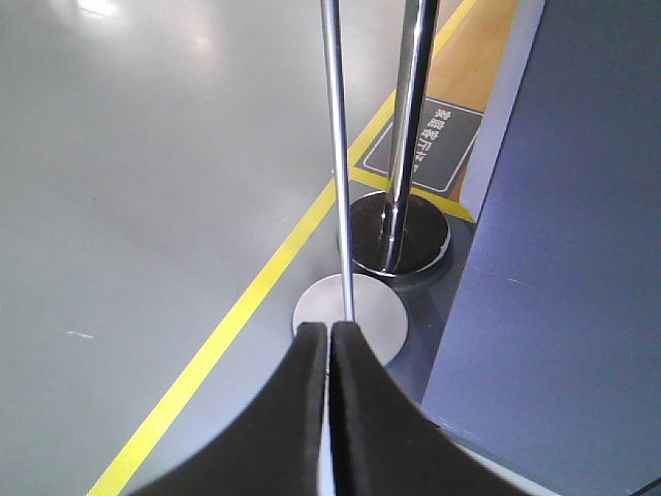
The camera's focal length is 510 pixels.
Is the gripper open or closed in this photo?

The dark jaws at the bottom edge look closed, meeting in a narrow point.

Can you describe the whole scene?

The camera looks down at a smooth grey floor with a yellow line running diagonally across it. Two upright metal poles stand on round bases, one pale and one black, beside a large dark blue-grey surface on the right. A dark, pointed gripper reaches in from the bottom edge.

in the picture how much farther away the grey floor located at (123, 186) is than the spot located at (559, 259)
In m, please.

~0.931 meters

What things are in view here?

Two metal poles with round bases, grey floor, yellow floor lines, a dark floor marking with pale characters, a dark blue-grey panel, an orange-brown patch and a dark gripper.

